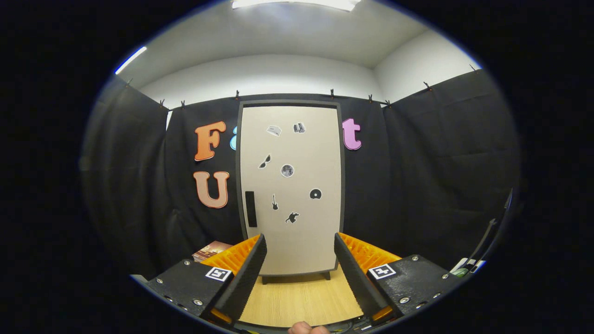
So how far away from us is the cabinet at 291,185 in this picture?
Approx. 0.38 metres.

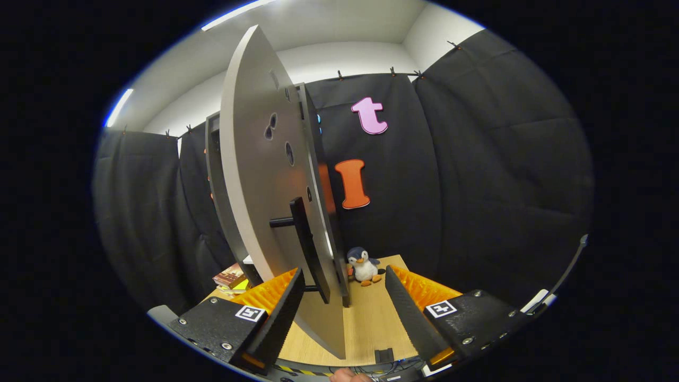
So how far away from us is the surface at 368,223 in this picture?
Approx. 0.96 metres.

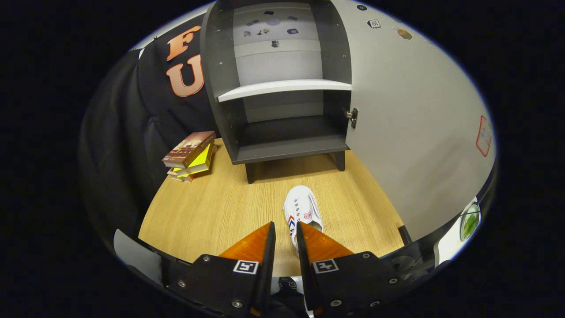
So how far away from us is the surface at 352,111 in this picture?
Approx. 0.10 metres.

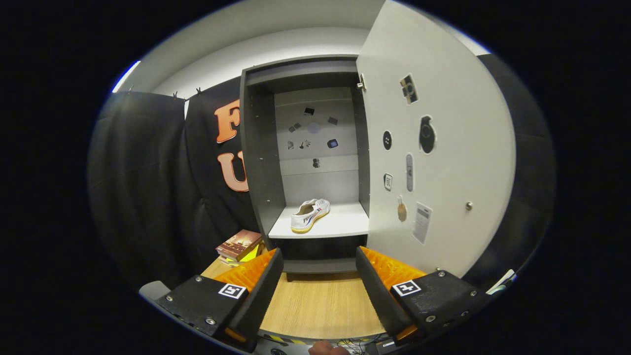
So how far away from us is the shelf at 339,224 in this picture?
Approx. 0.57 metres.

